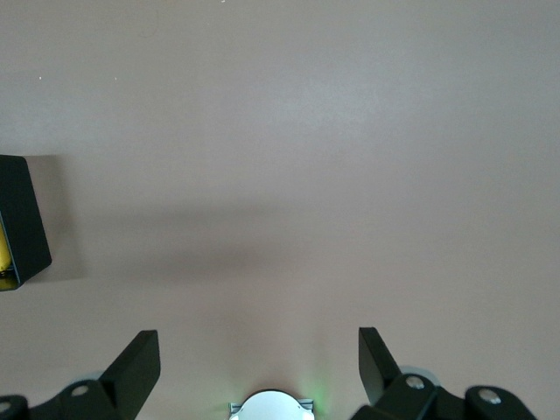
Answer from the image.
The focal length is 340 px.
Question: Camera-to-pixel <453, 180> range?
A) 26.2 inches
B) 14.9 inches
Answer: A

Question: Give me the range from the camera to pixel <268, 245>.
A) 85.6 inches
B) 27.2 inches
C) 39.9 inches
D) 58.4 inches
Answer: B

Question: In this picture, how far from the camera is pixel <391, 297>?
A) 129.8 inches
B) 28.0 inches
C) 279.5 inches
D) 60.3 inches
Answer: B

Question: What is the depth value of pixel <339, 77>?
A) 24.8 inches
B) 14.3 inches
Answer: A

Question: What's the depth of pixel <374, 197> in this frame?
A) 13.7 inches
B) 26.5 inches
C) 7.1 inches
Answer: B

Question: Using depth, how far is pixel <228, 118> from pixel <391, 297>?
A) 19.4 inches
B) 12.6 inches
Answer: A

